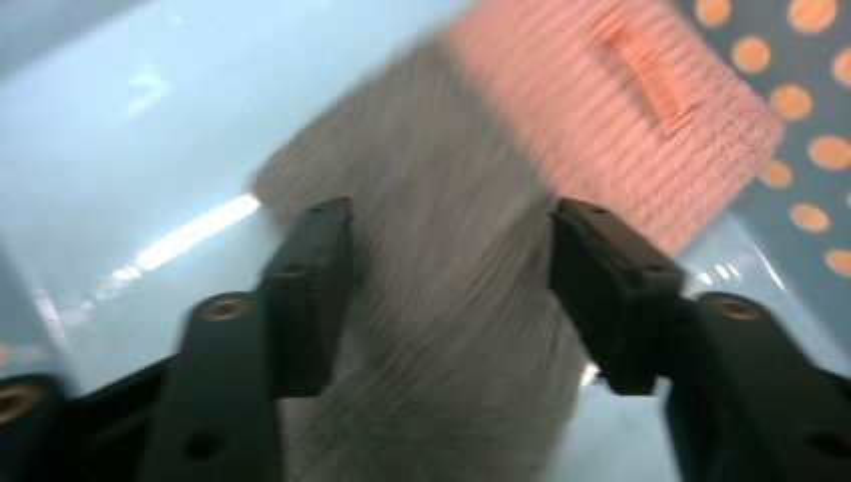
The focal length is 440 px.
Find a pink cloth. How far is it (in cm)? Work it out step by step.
Position in the image: (649, 133)
Opposite edges: (539, 163), (687, 24)
Apparent size = sqrt((687 - 539)^2 + (163 - 24)^2) = 203 px
Real size ≈ 5.5 cm
Depth = focal length * real size / apparent size = 440 * 5.5 / 203 = 11.9 cm
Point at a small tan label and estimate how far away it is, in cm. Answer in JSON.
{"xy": [615, 37], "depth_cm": 12.5}
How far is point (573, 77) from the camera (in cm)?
12.8
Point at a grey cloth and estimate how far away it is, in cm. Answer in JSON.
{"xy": [444, 406], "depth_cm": 11.2}
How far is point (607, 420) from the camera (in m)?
0.13
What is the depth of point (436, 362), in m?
0.11
